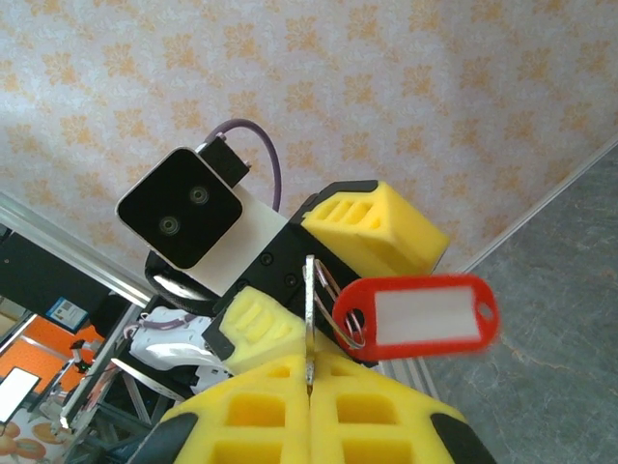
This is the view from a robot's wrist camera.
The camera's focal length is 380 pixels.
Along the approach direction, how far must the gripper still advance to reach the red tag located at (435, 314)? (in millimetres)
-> 9 millimetres.
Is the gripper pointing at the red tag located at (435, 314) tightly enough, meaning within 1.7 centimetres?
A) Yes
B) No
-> B) No
